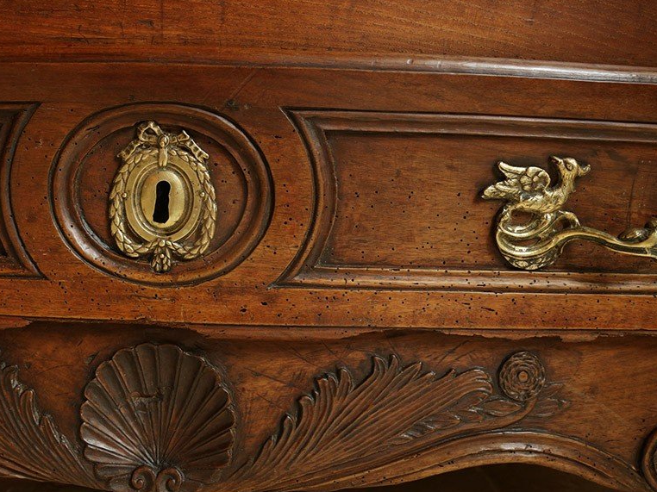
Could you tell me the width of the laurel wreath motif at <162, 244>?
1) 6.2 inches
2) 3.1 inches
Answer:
2
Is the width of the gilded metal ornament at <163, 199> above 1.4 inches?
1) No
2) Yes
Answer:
2
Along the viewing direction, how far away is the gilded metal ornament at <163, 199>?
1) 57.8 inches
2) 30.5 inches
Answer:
2
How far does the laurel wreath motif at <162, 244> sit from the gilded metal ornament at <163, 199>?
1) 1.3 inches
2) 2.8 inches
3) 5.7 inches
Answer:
1
